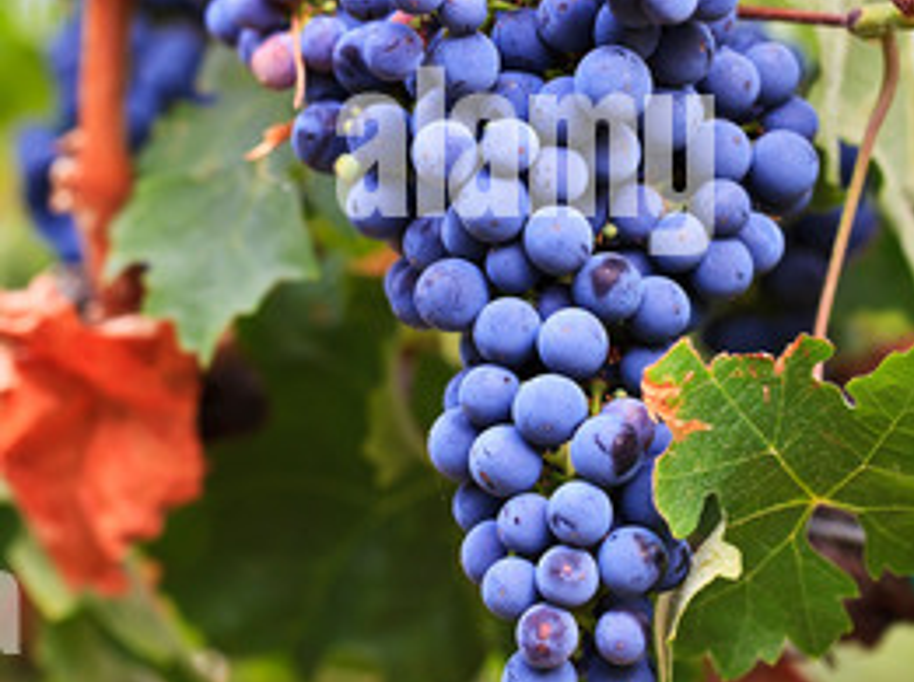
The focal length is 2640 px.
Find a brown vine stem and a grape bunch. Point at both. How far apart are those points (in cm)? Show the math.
Brown vine stem: at (856, 187), depth: about 49.9 cm
Grape bunch: at (565, 169), depth: about 46.3 cm
Offset in the image plane: about 5.6 cm
Depth offset = 49.9 - 46.3 = 3.6 cm
Total distance = sqrt(offset in the image plane^2 + depth offset^2) = sqrt(5.6^2 + 3.6^2) = 6.7 cm
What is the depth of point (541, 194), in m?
0.46
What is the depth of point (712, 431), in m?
0.46
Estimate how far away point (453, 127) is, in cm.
46.4
